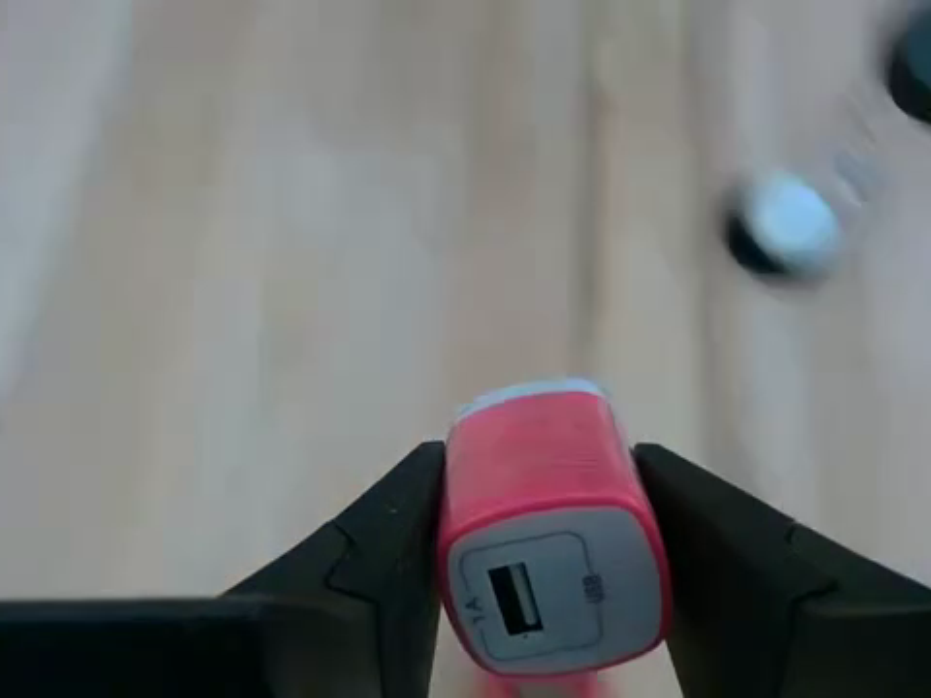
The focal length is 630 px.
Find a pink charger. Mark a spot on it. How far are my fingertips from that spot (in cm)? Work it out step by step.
Where the fingertips would meet: at (536, 465), depth ≈ 11.0 cm
Pink charger: at (553, 559), depth ≈ 7.7 cm
Forward = object depth − fingertip depth = 7.7 − 11.0 = -3.3 cm
Right of the fingertips ≈ -0.1 cm
Down from the fingertips ≈ 0.6 cm
Straight-line distance = √(forward² + right² + down²) = √((-3.3)² + (-0.1)² + 0.6²) = 3.4 cm
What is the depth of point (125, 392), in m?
0.204
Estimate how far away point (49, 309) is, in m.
0.209
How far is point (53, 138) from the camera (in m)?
0.229
